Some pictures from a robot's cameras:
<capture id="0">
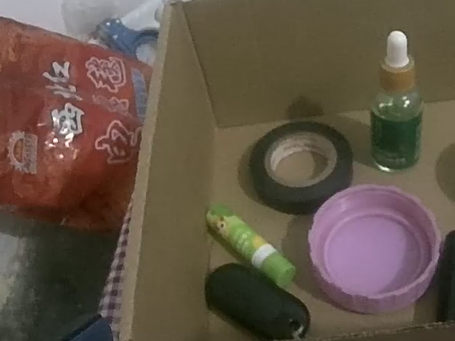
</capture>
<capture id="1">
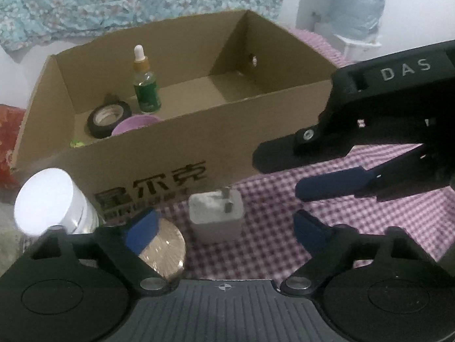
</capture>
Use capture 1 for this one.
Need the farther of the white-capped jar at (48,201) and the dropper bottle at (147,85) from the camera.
The dropper bottle
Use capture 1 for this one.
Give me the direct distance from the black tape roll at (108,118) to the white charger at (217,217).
8.5 in
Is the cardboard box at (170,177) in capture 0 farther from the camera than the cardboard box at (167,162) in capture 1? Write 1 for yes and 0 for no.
1
